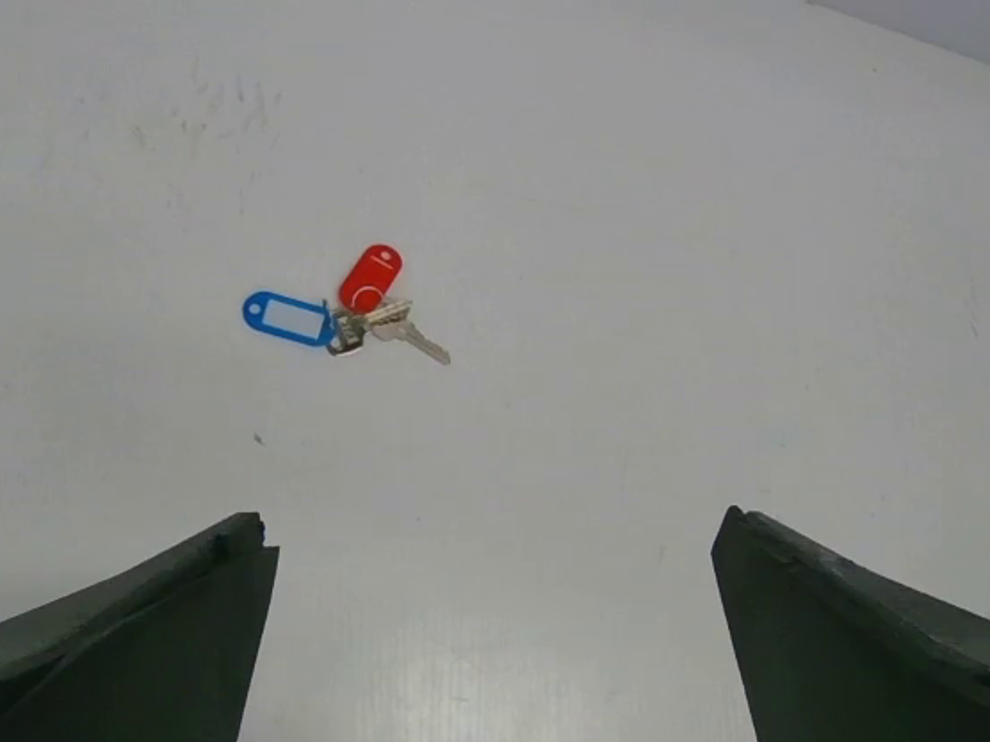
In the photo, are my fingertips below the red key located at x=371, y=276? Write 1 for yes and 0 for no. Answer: 1
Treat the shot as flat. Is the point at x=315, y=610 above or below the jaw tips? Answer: below
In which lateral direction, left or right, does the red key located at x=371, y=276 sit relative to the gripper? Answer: left
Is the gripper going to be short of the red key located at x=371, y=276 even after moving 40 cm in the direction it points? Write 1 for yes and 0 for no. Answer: 0
